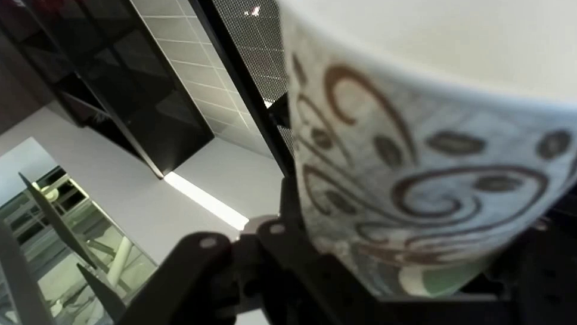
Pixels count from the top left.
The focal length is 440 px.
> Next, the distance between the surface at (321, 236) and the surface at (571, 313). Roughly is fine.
About 6 centimeters, straight-line.
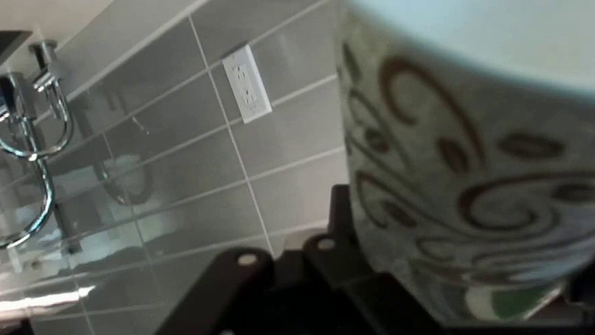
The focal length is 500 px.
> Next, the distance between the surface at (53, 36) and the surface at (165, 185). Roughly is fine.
About 40 centimeters, straight-line.
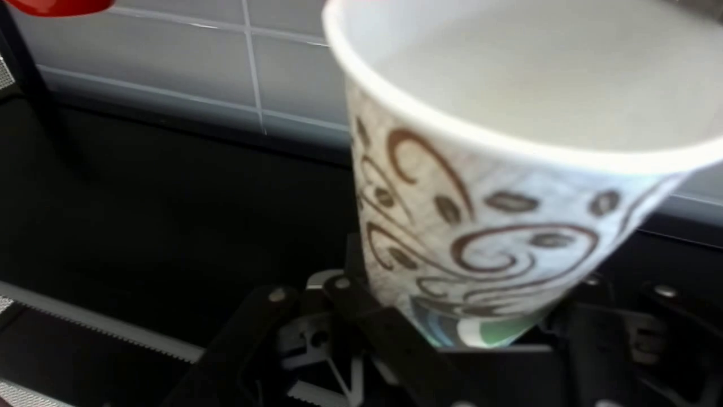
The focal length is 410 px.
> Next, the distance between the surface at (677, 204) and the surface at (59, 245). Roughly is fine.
About 61 centimeters, straight-line.
